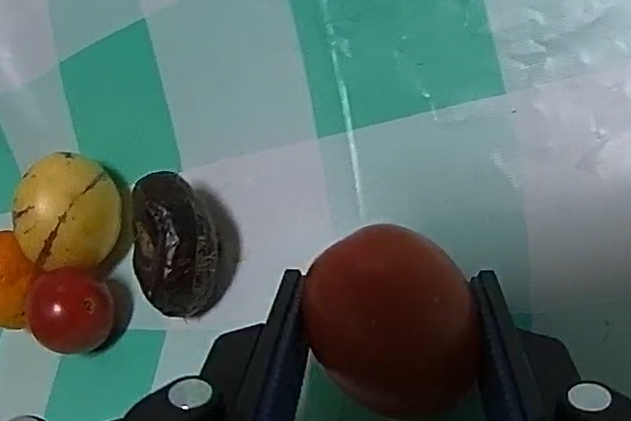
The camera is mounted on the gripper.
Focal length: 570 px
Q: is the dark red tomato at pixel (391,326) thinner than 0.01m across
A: No
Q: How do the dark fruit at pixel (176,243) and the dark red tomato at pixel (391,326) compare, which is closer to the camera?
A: The dark red tomato
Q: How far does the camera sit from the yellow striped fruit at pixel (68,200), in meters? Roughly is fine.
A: 0.17m
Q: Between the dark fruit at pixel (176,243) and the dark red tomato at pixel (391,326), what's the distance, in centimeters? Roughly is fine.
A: 8cm
